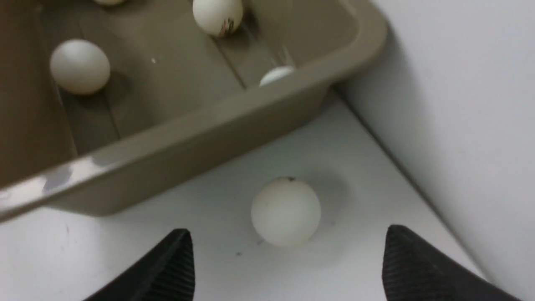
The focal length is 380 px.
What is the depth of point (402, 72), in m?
0.21
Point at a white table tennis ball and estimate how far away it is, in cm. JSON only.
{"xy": [286, 208], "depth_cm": 20.4}
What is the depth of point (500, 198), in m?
0.19
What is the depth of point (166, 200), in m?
0.25
